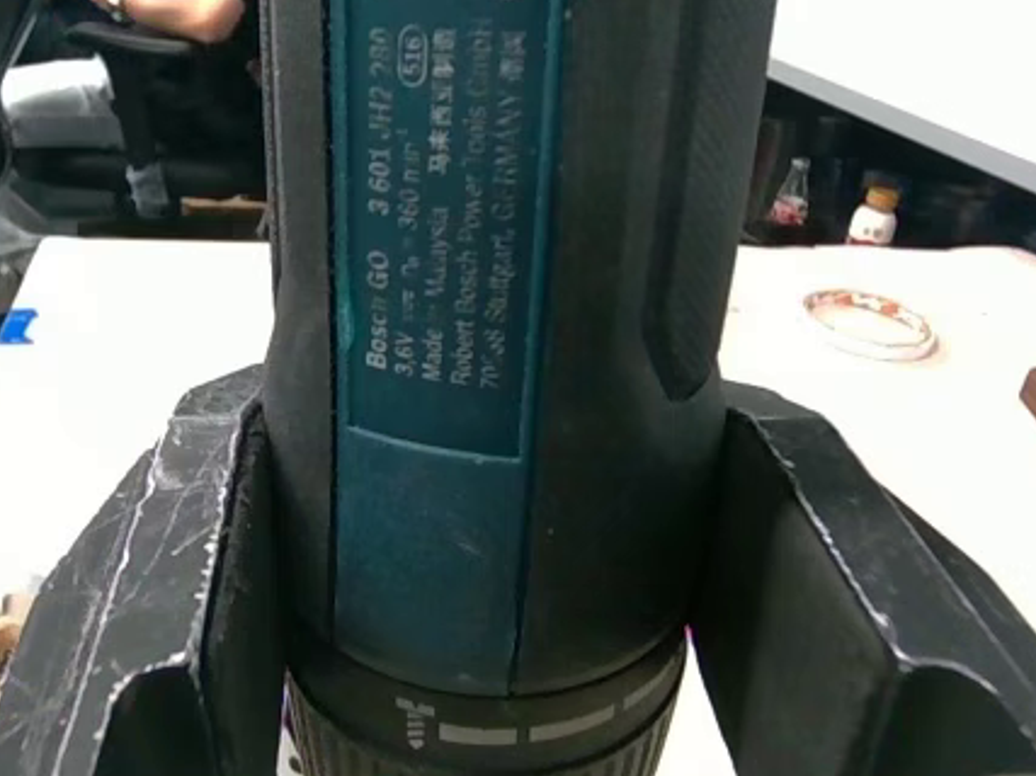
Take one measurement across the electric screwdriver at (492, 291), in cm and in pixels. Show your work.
Real size ~ 3.2 cm
Edge pixels: (277, 291), (726, 291)
Apparent size = 726 - 277 = 449 px
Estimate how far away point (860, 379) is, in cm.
57.6
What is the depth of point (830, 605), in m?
0.062
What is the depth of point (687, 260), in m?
0.064
